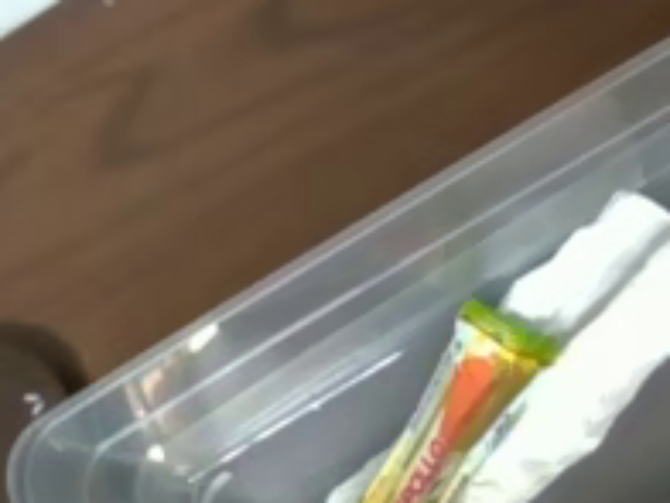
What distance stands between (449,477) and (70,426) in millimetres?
134

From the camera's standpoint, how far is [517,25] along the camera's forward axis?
19.27 inches

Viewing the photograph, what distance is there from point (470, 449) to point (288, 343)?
0.253ft

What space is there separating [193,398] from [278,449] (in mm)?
59

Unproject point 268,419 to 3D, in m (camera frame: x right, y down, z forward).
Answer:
(-0.026, 0.069, 0.456)

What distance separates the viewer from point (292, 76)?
518mm

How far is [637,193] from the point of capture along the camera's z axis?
16.83 inches

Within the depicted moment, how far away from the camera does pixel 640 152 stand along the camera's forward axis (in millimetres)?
399

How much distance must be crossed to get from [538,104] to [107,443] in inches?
8.88

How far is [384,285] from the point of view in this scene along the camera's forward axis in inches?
16.02

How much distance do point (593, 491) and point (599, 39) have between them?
7.63 inches

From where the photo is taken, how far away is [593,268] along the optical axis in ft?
1.39

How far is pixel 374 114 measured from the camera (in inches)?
19.59

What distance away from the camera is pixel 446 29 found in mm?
500

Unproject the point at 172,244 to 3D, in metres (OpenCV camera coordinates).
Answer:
(-0.073, -0.003, 0.510)

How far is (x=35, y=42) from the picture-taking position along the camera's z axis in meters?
0.57

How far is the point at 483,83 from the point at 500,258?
9.7 cm

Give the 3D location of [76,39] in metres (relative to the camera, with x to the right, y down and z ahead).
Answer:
(-0.128, -0.105, 0.566)
